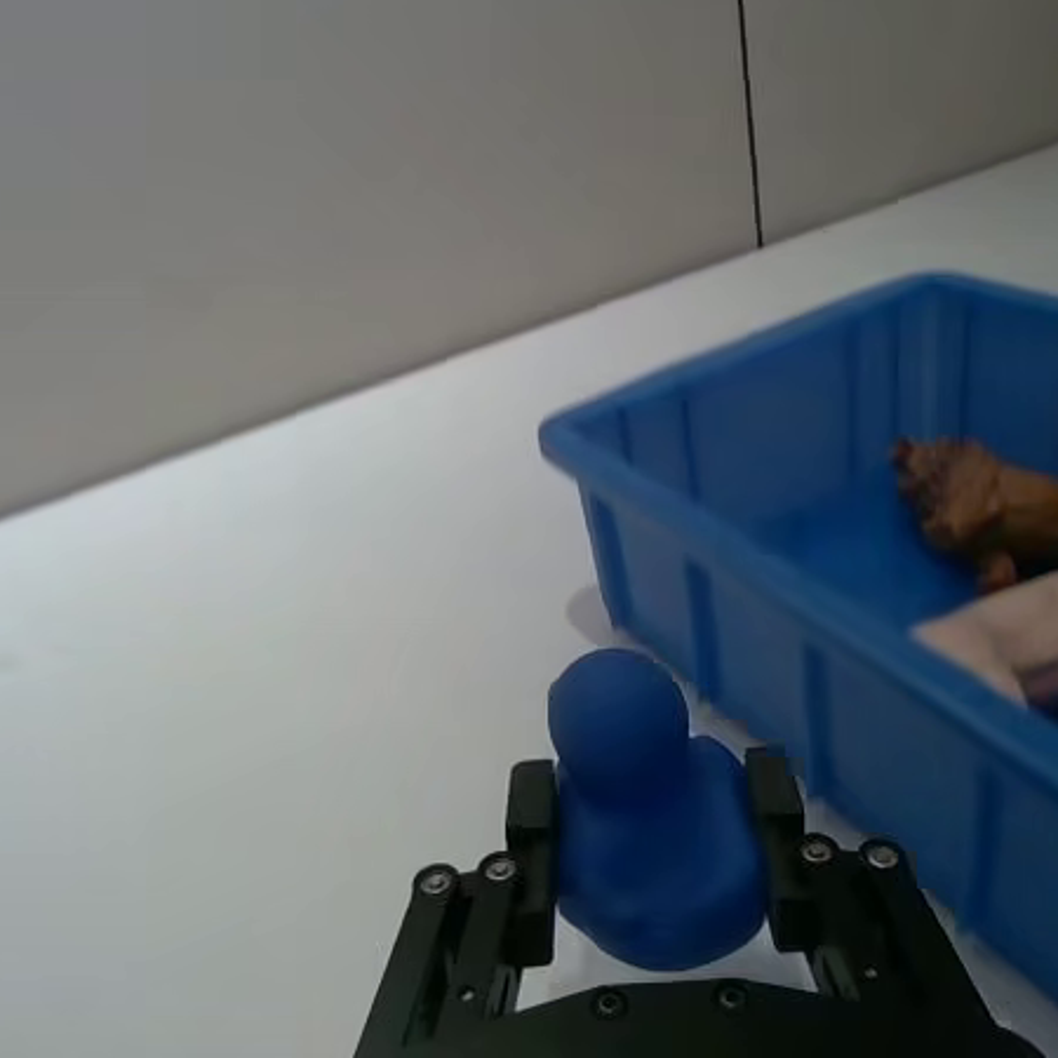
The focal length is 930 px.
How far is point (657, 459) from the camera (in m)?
0.30
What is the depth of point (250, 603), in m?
0.35
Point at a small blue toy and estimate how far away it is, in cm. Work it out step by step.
Location: (647, 807)
Edge pixels: (561, 814), (746, 804)
Size in the image = √((746 − 561)² + (814 − 804)²) = 185 px
True size ≈ 3.4 cm
Depth = focal length × true size / size in the image = 930 × 3.4 / 185 = 17.1 cm
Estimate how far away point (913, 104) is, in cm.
69.9
